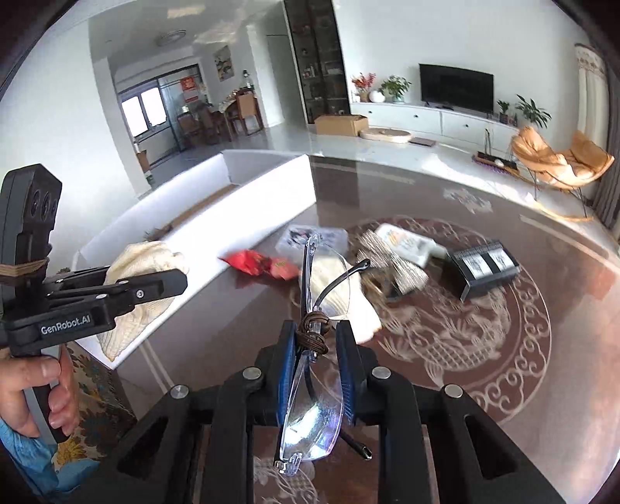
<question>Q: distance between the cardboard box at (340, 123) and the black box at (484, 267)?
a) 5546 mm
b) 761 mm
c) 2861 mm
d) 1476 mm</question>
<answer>c</answer>
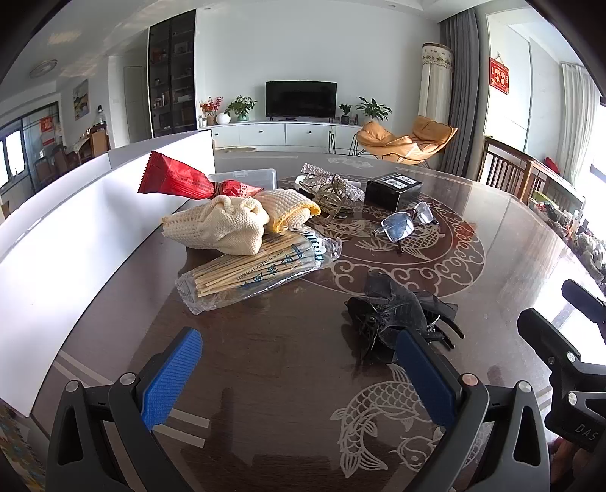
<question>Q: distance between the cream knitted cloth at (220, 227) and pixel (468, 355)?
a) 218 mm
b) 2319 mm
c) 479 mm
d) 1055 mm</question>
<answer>a</answer>
